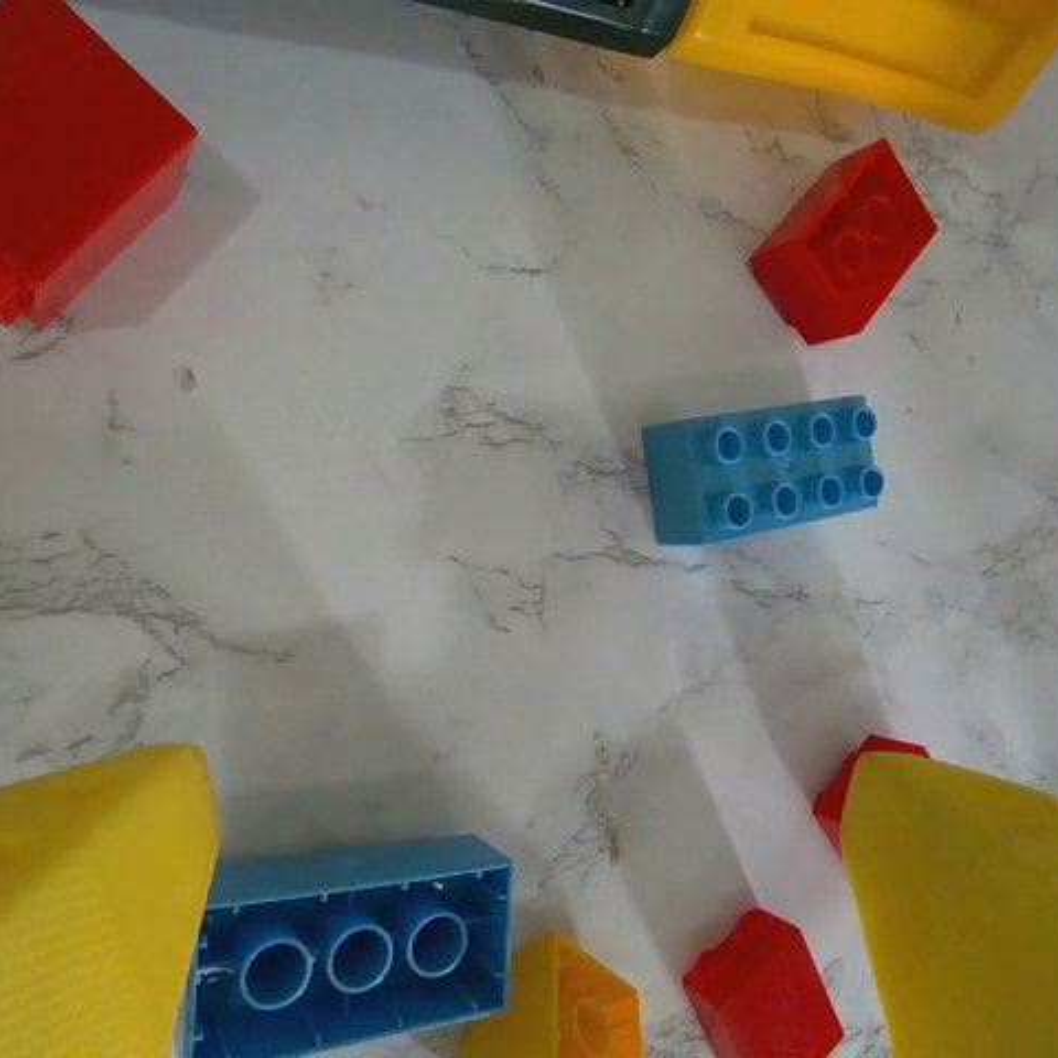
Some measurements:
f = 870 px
<question>If a curtain were drawn across the photo starting from the right edge, would the eight-stud blue lego at pixel [765, 468] be hidden before the centre is?</question>
<answer>yes</answer>
<question>Mirror this picture across its horizontal midline: is the eight-stud blue lego at pixel [765, 468] now left or right of centre?</question>
<answer>right</answer>
<question>Suppose I mirror this picture across its vertical axis. Would the small red lego at pixel [845, 241] then appear on the left or right?</question>
<answer>left</answer>
